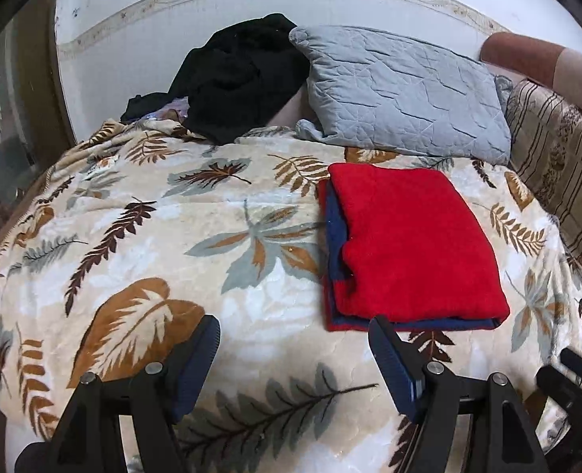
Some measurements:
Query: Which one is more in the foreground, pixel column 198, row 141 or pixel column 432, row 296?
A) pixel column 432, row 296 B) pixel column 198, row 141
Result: A
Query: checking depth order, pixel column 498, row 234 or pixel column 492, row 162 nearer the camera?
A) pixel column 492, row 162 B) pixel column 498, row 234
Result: B
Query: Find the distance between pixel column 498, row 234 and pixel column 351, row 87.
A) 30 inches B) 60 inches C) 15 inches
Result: C
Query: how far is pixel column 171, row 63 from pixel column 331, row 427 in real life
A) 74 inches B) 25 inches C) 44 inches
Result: C
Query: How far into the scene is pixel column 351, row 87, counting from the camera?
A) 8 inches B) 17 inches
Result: B
